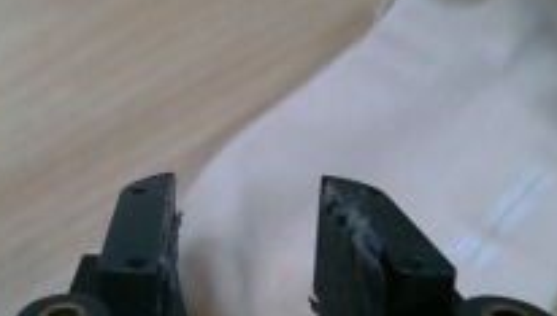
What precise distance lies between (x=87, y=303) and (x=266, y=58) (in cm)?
13.7

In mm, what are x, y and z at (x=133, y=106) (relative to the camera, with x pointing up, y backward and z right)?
(15, -165, -41)

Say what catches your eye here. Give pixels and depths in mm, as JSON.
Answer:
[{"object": "sock", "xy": [452, 147], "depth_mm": 186}]

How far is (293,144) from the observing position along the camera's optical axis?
16.0cm

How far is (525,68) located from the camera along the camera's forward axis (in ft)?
0.72

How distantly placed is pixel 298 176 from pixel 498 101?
0.09m

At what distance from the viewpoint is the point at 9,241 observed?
0.13 m

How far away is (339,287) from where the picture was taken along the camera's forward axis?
3.60 inches

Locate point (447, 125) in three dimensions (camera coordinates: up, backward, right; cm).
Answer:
(0.9, -19.2, 5.1)

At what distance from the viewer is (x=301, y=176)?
147 mm

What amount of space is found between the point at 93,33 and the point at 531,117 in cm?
14.2

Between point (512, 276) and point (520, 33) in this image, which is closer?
point (512, 276)

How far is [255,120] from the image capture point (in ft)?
0.57

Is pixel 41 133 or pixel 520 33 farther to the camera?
pixel 520 33

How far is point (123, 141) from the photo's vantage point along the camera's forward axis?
0.510 feet

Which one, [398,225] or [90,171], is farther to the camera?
[90,171]

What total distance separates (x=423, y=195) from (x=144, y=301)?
0.12 metres

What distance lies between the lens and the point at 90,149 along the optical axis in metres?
0.15
